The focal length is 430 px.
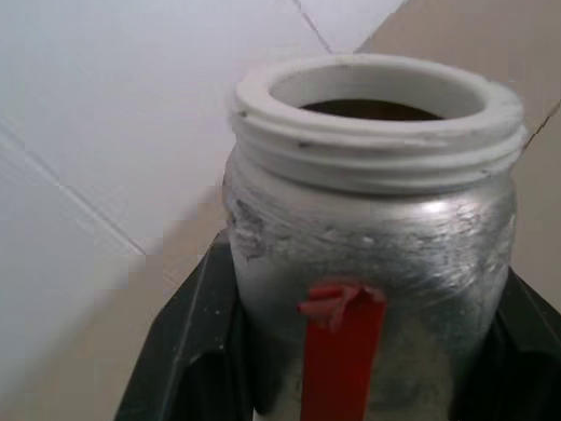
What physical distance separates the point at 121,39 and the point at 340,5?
1.062 feet

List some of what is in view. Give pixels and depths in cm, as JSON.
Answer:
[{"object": "jar", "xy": [371, 268], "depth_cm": 5.4}]

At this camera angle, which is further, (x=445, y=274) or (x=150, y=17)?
(x=150, y=17)

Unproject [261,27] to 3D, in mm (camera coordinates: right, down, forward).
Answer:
(-26, -258, 593)

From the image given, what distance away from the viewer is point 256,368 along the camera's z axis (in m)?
0.07

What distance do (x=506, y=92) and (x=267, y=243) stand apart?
0.04 m

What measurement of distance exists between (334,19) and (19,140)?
18.08 inches

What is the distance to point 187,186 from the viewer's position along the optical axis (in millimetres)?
598

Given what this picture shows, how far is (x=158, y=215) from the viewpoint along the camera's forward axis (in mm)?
590

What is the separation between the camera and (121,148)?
1.808 feet

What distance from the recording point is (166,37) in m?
0.54

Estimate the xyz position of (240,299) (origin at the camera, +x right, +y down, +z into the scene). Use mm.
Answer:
(-6, 14, 68)

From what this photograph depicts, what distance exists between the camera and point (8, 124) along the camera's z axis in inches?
19.48

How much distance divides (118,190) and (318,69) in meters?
0.54

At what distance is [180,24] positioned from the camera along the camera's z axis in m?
0.55

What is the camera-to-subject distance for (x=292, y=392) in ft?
0.22

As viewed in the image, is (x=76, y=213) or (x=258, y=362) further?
(x=76, y=213)
